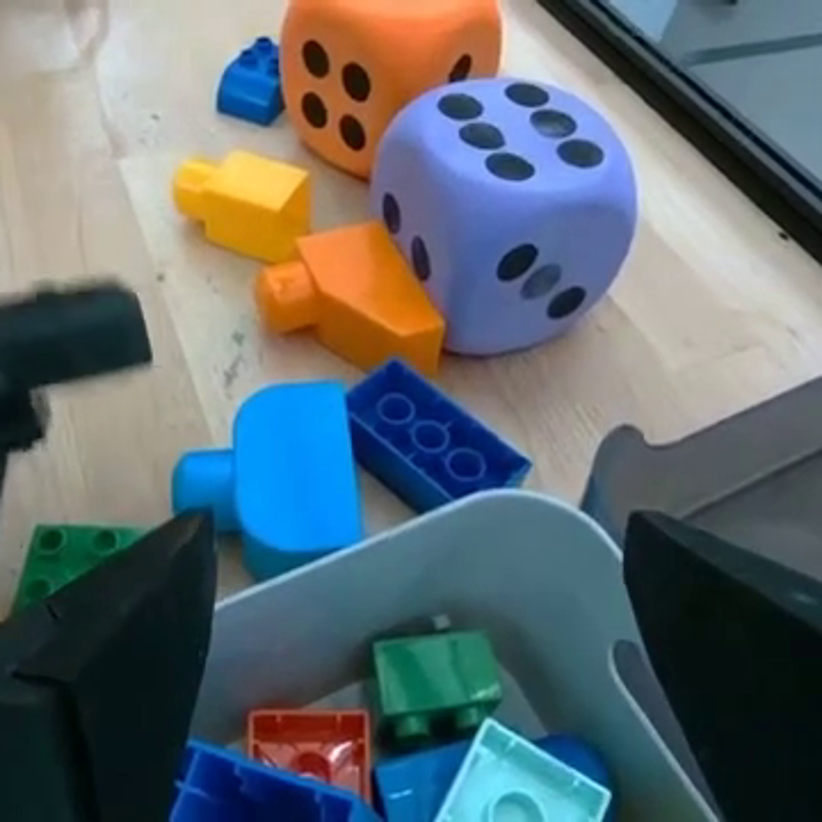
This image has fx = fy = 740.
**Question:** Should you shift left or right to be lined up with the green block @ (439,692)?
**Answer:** Right.

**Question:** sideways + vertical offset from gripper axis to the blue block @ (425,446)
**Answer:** Right: 0.014 metres and down: 0.044 metres.

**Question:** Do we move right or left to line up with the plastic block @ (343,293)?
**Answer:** Left.

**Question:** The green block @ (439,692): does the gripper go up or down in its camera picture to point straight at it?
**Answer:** Down.

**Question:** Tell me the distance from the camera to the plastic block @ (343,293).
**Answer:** Roughly 0.277 metres.

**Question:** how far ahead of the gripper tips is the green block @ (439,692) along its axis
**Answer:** Roughly 0.057 metres.

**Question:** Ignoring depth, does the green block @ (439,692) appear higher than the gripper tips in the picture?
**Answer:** No.

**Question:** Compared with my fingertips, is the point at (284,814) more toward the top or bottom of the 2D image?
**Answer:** Bottom.

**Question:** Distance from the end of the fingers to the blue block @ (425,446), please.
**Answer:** Roughly 0.147 metres.

